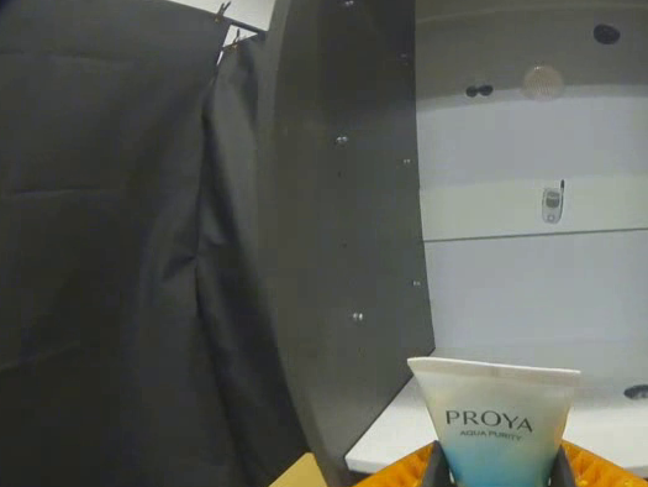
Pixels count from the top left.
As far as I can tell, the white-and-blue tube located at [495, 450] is ten centimetres from the camera.
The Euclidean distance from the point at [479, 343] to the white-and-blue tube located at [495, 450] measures forty centimetres.
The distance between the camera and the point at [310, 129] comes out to twenty-nine centimetres.
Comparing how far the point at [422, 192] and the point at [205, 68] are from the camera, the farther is the point at [205, 68].
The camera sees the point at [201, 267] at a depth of ninety-six centimetres.
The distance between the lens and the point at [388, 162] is forty-one centimetres.
